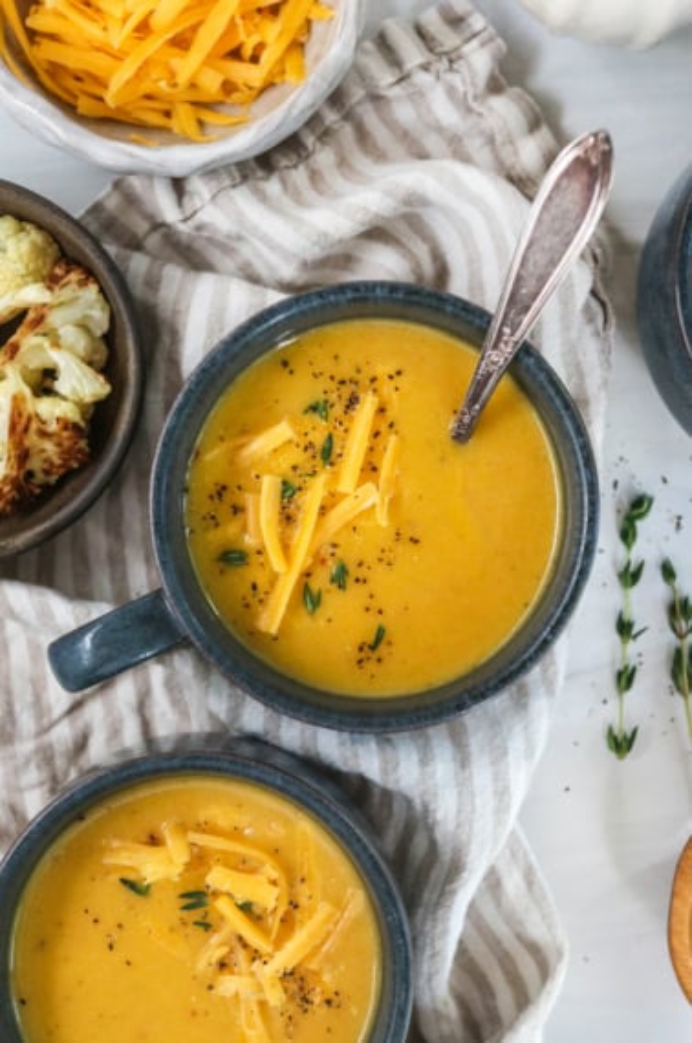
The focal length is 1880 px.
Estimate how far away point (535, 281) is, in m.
0.497
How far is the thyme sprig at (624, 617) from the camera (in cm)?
60.9
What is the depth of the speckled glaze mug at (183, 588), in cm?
53.0
